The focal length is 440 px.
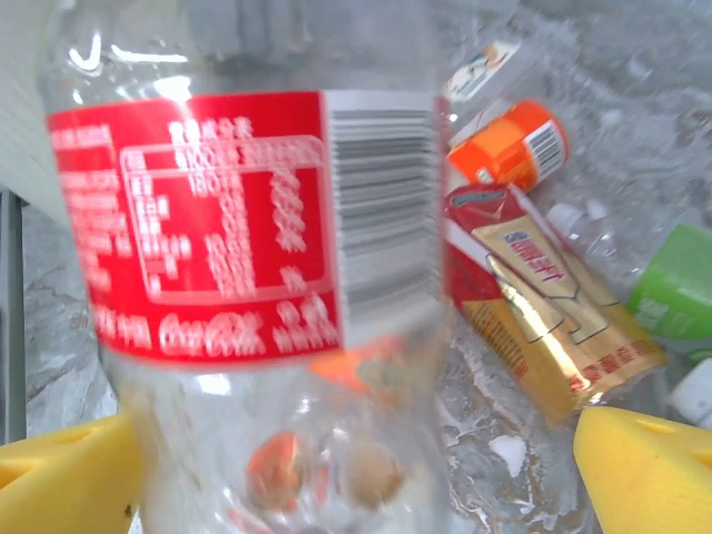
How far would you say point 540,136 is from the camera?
0.957 ft

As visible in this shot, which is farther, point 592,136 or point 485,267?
point 592,136

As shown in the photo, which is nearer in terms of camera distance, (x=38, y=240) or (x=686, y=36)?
(x=686, y=36)

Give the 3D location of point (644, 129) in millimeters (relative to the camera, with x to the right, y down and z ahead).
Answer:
(230, -111, 345)

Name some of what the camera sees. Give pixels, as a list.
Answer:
- Coca-Cola bottle (246, 223)

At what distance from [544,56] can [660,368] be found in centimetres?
35.4

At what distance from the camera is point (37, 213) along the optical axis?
0.509 metres

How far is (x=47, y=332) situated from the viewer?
39.0 centimetres

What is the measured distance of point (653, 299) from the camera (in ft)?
0.726

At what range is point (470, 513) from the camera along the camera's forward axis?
8.95 inches

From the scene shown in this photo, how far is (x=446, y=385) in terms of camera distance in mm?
270

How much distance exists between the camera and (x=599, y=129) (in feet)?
1.174

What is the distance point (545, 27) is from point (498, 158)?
0.888ft

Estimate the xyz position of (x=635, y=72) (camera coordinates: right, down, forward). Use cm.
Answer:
(24.9, -17.4, 38.4)

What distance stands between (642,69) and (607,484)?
42.6 centimetres

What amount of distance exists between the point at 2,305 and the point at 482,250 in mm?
461

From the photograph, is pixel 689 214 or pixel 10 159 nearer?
pixel 689 214

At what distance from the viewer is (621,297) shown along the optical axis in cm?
23.4
